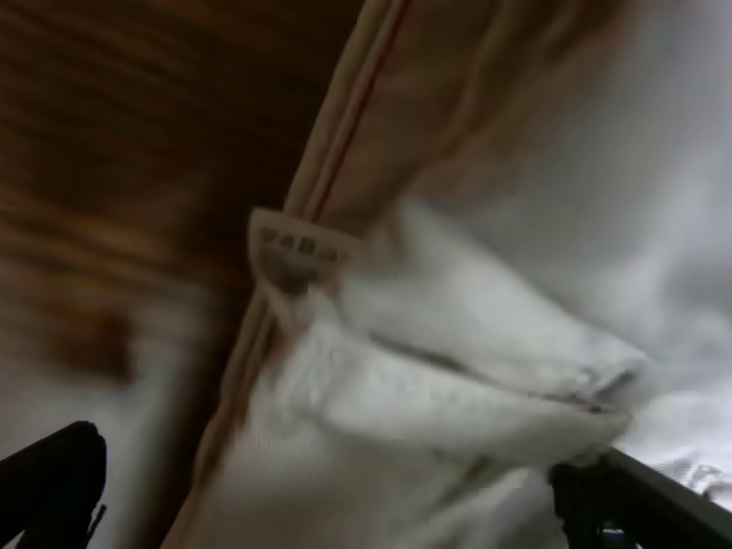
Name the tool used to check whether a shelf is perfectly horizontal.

A spirit level

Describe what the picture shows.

A blurry close-up shows crumpled pale fabric with a small sewn-in tag, lying on a dark brown wood-like surface, with black gripper parts at the lower corners.

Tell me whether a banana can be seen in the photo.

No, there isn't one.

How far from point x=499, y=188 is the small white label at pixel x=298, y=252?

4.2 cm

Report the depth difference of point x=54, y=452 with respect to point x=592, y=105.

-2.6 cm

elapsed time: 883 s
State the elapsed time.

883 s

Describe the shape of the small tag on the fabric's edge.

It is a flat, roughly rectangular tab that curls a little.

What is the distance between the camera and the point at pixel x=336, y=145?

9.8 cm

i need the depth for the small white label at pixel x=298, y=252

9.9 cm

